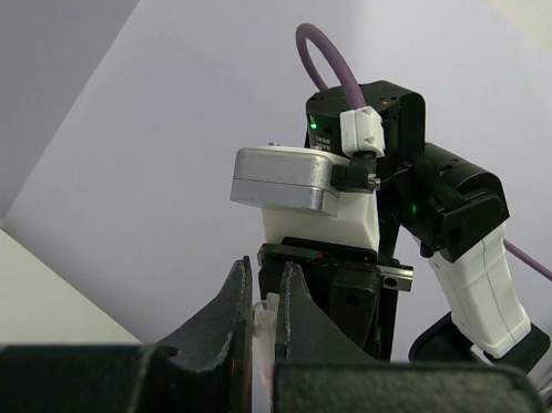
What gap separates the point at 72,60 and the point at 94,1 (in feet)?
0.359

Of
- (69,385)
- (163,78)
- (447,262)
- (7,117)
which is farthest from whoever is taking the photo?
(163,78)

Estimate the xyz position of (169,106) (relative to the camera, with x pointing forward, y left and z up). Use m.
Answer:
(0.832, 0.201, 0.188)

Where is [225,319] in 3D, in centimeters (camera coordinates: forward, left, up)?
(9.3, 1.1, -2.4)

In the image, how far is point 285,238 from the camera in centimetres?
22.8

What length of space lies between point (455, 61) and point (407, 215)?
569 millimetres

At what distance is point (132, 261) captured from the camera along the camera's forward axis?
0.861 metres

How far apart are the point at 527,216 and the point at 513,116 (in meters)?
0.180

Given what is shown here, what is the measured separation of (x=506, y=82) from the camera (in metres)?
0.754

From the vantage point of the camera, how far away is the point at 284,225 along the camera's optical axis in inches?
8.81

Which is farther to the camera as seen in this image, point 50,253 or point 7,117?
point 50,253

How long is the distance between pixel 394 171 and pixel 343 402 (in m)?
0.266

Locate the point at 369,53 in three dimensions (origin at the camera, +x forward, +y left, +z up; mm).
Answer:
(778, -168, 273)

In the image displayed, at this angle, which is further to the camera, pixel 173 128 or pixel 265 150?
pixel 173 128

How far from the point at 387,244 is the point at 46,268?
75.3cm

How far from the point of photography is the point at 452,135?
770 millimetres

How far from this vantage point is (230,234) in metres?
0.829

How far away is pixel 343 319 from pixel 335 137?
9.4 cm

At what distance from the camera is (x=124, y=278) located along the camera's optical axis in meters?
0.865

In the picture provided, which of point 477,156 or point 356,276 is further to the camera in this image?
point 477,156

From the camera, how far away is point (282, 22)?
31.21 inches

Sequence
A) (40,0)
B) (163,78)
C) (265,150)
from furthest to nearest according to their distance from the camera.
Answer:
(163,78) → (40,0) → (265,150)

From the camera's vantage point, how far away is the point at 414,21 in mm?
765
